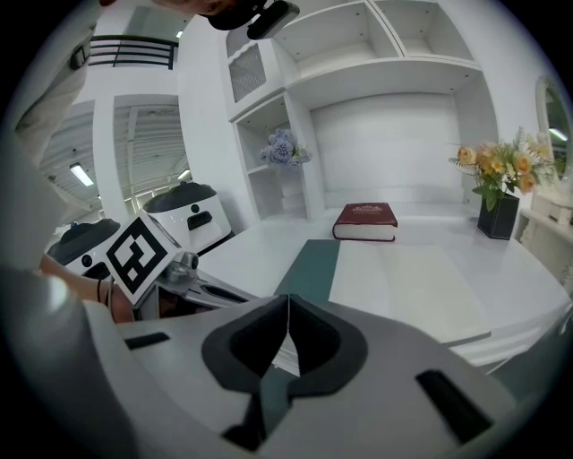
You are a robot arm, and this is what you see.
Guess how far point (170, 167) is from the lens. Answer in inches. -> 138.2 in
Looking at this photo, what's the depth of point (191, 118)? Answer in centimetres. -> 94.0 cm
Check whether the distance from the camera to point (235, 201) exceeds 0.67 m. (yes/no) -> yes
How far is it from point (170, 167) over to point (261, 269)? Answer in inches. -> 220.8 in
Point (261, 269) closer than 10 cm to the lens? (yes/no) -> no
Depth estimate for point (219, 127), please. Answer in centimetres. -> 82.8 cm
